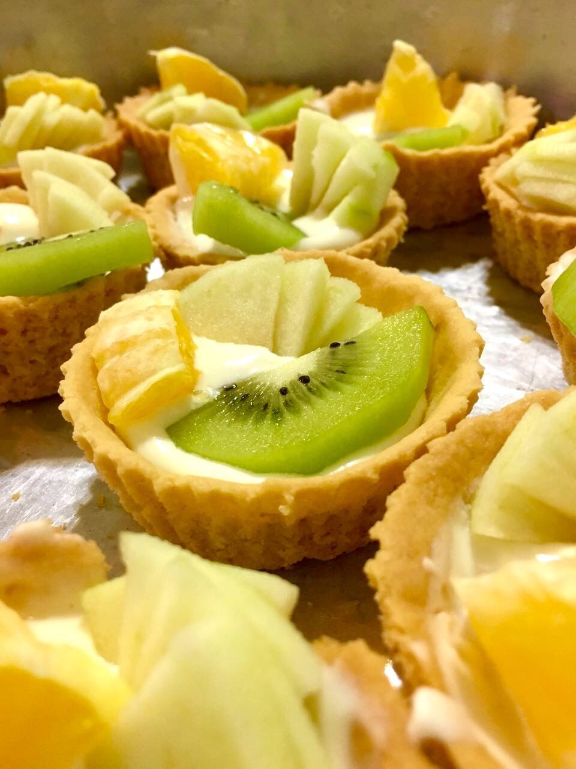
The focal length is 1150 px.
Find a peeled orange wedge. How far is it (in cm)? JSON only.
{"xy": [143, 355], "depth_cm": 20.3}
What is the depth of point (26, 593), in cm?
17.6
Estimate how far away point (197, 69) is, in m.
0.334
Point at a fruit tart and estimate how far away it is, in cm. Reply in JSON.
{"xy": [269, 399], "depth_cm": 20.7}
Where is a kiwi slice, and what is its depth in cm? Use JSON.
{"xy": [317, 403], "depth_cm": 20.3}
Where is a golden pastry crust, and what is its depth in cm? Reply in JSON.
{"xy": [281, 500], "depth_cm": 19.0}
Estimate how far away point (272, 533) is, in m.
0.199
